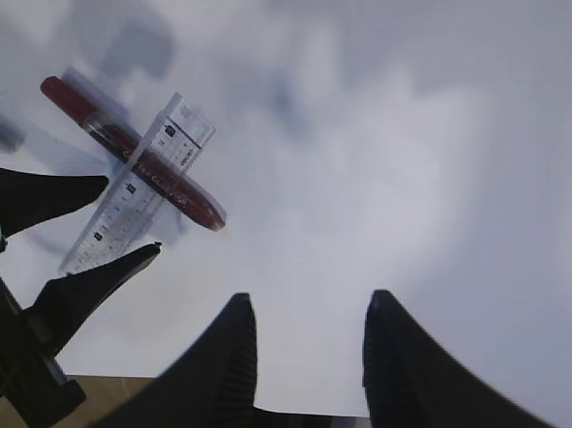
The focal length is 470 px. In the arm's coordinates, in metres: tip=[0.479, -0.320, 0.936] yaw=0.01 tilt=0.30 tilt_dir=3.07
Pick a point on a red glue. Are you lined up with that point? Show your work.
Red glue: pixel (185, 200)
Where the gripper would land: (383, 154)
Gap right in the picture ≈ -0.110 m
Gap up in the picture ≈ -0.033 m
Picture right, in the arm's axes = (cos(yaw), sin(yaw)) = (cos(0.01), sin(0.01)) = (1.000, 0.010)
Picture up, in the arm's axes = (-sin(yaw), cos(yaw)) = (-0.010, 1.000)
Move = gap right × picture right + gap up × picture up = -0.110 × (1.000, 0.010) + (-0.033) × (-0.010, 1.000) = (-0.110, -0.034) m
New position = tip + move = (0.479, -0.320) + (-0.110, -0.034) = (0.369, -0.354) m
Distance to move = √((-0.110)² + (-0.034)²) = 0.115 m
Lined up (within 0.02 m)? 0.115 ≥ 0.02, so no
